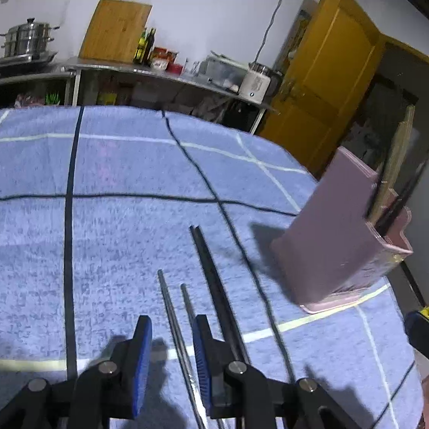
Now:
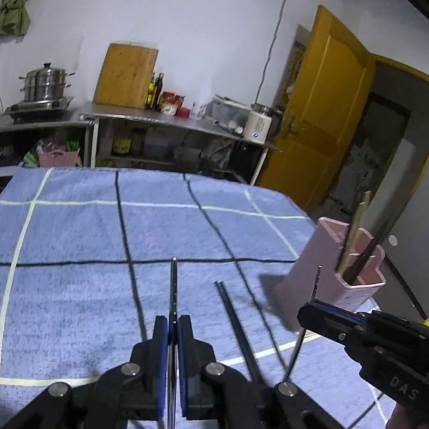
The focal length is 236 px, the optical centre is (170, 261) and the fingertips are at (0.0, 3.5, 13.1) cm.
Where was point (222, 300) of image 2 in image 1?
[198, 251]
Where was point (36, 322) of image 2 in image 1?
out of view
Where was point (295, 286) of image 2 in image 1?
[301, 242]
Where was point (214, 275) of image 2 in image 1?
[187, 217]
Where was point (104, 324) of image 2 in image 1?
[15, 279]
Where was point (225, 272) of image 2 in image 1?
[203, 214]
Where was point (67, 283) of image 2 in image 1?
out of view
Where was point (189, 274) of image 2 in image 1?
[150, 214]
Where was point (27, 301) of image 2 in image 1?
out of view
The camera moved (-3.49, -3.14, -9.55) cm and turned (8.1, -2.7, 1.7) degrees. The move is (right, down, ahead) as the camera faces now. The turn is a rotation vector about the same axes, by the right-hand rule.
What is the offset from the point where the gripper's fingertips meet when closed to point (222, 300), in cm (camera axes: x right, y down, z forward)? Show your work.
Same point in image 1: (198, 251)
Lens distortion: small
Corrected for the turn = (198, 251) rotated by (-8.1, 2.7, -1.7) degrees = (210, 283)
Shift in y = 283 − 300 = -17 px
Pixels from centre = 283 − 261 = 22 px
Depth = (focal length × move down − pixels from centre × move ahead) / shift = (236 × (-3.14) − 22 × (-9.55)) / (-17) = (-741.04 − (-210.1)) / (-17) = -530.94 / (-17) = 31.2 cm
Right of the camera ≈ 7.1 cm
Down from the camera ≈ 5.2 cm
Offset = (right, down, depth) − fingertips = (7.1, 5.2, 31.2) − (0.0, 3.5, 13.1) = (7.1, 1.7, 18.1) cm
Between the fingers? no
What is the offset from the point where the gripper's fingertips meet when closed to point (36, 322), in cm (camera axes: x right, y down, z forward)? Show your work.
Same point in image 1: out of view, so can't triangulate
Depth ≈ 22.0 cm
Right of the camera ≈ -14.6 cm
Down from the camera ≈ 6.6 cm
Offset = (right, down, depth) − fingertips = (-14.6, 6.6, 22.0) − (0.0, 3.5, 13.1) = (-14.6, 3.1, 8.9) cm
Between the fingers? no
